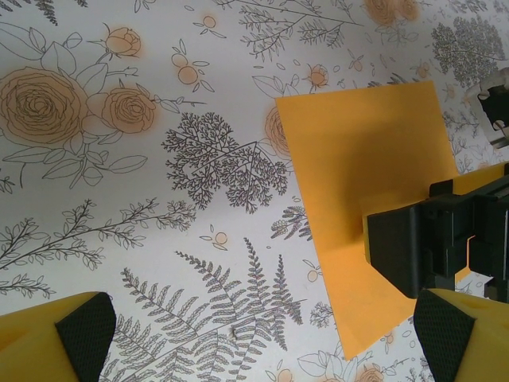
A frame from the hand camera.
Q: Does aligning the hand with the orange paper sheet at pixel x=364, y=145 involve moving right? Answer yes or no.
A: Yes
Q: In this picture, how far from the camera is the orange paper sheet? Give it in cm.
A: The orange paper sheet lies at roughly 25.6 centimeters from the camera.
